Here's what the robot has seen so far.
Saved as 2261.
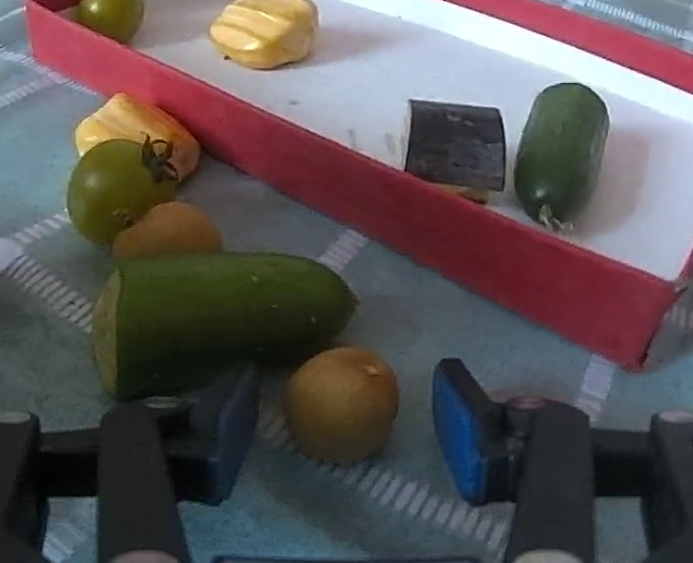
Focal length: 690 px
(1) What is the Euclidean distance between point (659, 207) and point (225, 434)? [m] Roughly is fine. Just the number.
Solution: 0.21
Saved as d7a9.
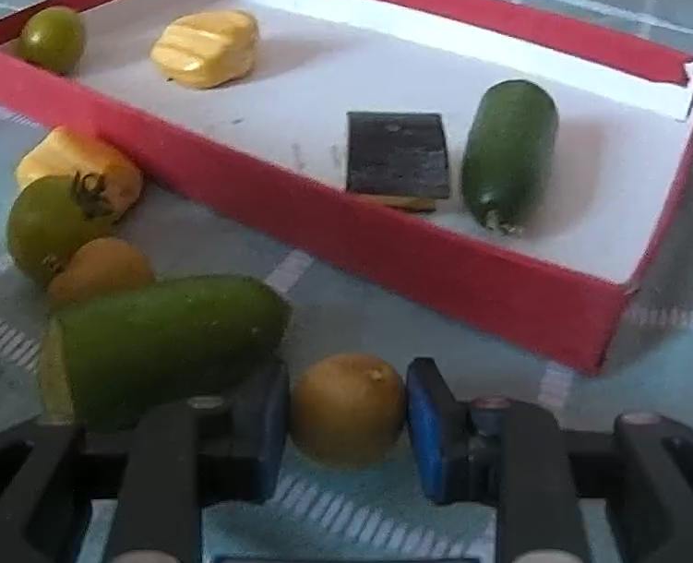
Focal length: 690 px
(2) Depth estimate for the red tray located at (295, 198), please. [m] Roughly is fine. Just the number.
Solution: 0.21
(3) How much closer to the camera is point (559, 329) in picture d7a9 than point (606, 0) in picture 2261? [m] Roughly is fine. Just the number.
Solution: 0.28
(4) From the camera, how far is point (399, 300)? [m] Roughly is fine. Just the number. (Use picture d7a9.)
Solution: 0.21
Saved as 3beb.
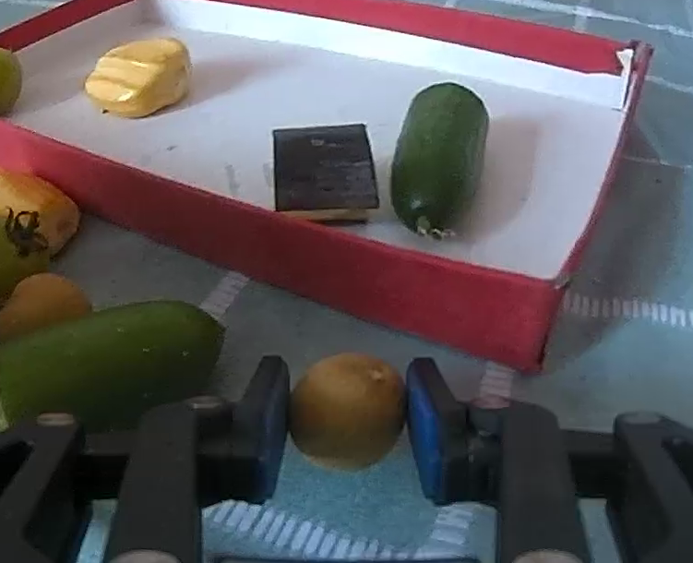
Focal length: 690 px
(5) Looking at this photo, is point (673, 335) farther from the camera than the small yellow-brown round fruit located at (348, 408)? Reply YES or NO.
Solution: YES
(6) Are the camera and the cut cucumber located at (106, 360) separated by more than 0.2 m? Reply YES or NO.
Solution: NO
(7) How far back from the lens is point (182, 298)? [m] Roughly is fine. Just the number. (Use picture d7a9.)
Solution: 0.17
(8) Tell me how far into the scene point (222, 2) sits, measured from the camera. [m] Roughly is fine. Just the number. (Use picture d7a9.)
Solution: 0.40
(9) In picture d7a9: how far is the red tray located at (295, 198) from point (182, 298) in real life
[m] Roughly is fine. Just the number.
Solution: 0.06
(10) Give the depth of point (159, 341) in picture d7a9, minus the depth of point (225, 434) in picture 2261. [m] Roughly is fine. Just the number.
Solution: 0.06
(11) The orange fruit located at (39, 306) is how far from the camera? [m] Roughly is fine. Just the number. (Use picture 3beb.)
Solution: 0.18
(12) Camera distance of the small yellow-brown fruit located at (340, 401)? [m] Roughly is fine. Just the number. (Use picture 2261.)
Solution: 0.16
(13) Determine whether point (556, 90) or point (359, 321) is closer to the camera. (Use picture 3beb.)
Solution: point (359, 321)
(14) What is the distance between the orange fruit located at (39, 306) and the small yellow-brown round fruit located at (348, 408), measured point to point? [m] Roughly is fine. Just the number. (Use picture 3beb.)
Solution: 0.10
